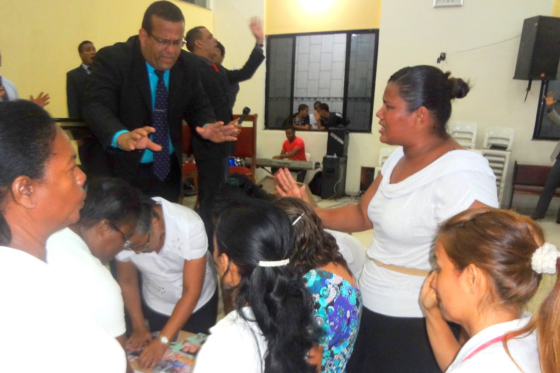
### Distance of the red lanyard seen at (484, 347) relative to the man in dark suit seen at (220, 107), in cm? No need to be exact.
240 cm.

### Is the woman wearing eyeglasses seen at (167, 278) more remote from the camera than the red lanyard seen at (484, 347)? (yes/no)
Yes.

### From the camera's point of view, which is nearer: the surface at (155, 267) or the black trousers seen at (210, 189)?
The surface at (155, 267).

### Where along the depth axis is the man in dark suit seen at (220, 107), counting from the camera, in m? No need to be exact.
3.72 m.

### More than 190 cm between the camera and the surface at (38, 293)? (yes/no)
No.

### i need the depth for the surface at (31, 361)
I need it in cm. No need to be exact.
147 cm.

